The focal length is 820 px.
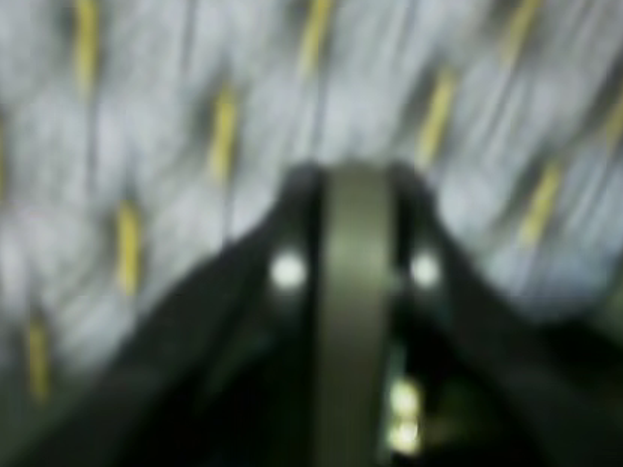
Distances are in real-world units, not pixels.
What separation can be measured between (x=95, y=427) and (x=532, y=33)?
109 mm

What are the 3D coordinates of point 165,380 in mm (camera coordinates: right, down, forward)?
(-14, 14, 80)

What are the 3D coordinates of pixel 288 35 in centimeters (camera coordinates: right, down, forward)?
(-0.4, -3.4, 14.3)

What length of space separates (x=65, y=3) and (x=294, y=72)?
3.9 cm

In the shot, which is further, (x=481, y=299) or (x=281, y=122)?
(x=281, y=122)

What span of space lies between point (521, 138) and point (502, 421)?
0.085 metres

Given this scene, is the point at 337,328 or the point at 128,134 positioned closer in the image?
the point at 337,328

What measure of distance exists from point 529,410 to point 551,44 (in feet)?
0.301

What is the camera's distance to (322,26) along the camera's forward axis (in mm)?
143

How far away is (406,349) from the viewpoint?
0.099 meters

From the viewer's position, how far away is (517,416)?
0.244 ft

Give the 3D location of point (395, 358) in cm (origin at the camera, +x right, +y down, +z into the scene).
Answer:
(1.0, 1.5, 9.9)

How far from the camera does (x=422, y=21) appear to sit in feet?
0.476

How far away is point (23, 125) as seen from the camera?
13.9cm

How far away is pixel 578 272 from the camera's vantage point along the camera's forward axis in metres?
0.156

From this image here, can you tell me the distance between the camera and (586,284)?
157 millimetres

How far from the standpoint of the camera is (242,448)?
92mm

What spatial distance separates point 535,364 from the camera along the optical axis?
8.2 cm

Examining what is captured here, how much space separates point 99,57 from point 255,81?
0.026 m

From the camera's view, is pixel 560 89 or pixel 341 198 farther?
pixel 560 89
